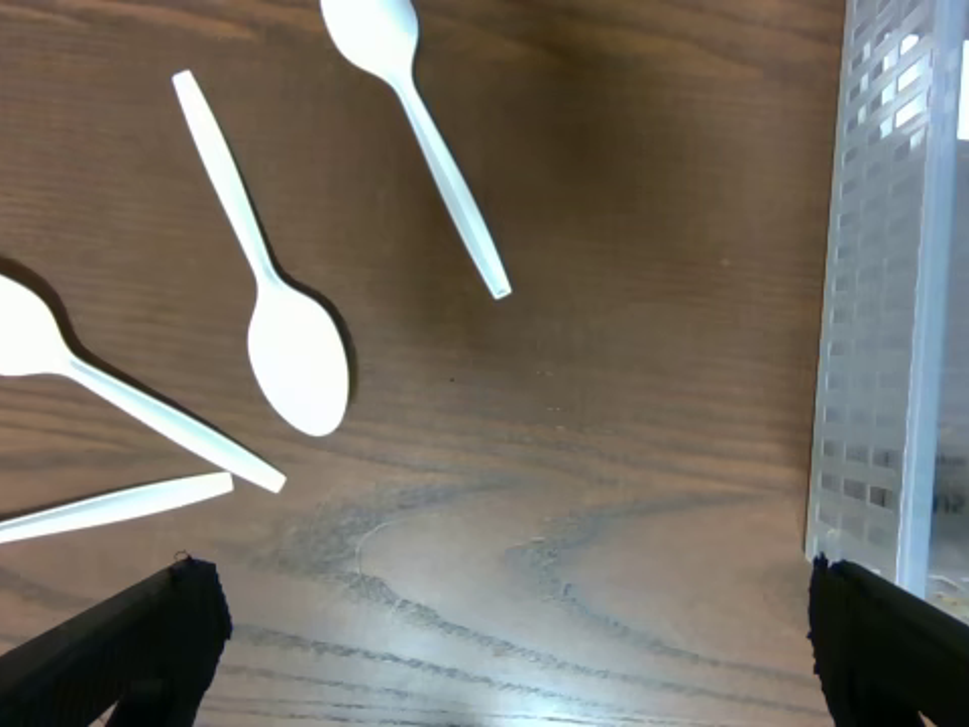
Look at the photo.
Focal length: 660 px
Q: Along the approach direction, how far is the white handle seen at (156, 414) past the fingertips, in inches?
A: approx. 6.6 inches
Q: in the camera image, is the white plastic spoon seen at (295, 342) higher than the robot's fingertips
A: yes
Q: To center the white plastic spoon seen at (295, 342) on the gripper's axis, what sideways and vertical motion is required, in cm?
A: left 9.2 centimetres, down 4.2 centimetres
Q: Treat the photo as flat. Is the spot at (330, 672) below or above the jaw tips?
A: below
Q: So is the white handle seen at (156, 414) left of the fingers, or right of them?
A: left
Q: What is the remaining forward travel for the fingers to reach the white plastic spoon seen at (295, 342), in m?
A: approx. 0.183 metres
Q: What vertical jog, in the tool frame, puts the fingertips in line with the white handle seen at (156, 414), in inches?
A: down 2.7 inches
